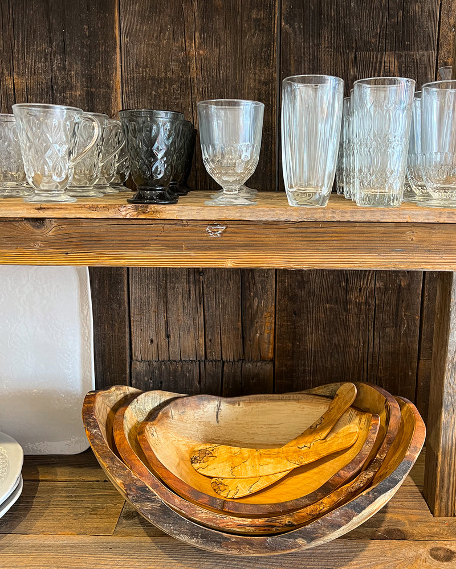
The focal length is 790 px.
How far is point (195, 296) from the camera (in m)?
1.05
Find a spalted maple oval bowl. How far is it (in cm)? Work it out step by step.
Position in the image: (251, 545)
Opposite edges: (102, 468), (390, 497)
Span in the image = √((390 - 102)² + (497 - 468)²) = 289 px
Real span ≈ 28.8 cm
Distance = focal length · real span / span in the image = 790 · 28.8 / 289 = 78.7 cm
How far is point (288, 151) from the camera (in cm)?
82.7
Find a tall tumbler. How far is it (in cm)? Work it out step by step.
Position in the image: (310, 136)
Opposite edges: (306, 206), (313, 75)
Span in the image = √((313 - 306)² + (206 - 75)²) = 131 px
Real span ≈ 13.6 cm
Distance = focal length · real span / span in the image = 790 · 13.6 / 131 = 82.0 cm
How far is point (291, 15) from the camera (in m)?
0.96
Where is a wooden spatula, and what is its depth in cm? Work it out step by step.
Position in the image: (284, 454)
Opposite edges: (202, 473), (350, 425)
Span in the image = √((350 - 202)² + (473 - 425)²) = 156 px
Real span ≈ 18.6 cm
Distance = focal length · real span / span in the image = 790 · 18.6 / 156 = 94.2 cm
